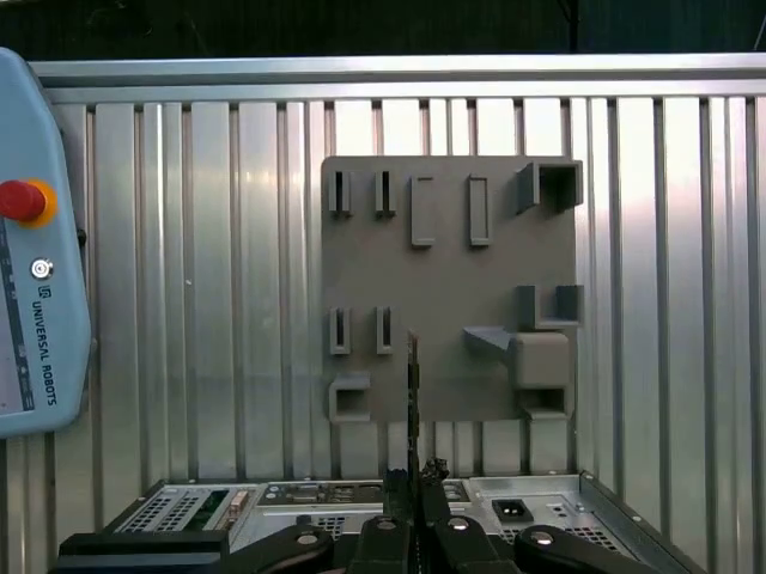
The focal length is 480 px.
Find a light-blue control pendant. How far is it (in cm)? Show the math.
Location: (30, 300)
Edge pixels: (45, 99), (45, 431)
Apparent size = 431 − 99 = 332 px
True size ≈ 25.1 cm
Depth = focal length × true size / apparent size = 480 × 25.1 / 332 = 36.3 cm
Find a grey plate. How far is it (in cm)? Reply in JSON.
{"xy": [455, 288], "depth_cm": 38.7}
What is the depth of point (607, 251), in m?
0.396
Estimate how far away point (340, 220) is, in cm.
38.5
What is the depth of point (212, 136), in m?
0.389
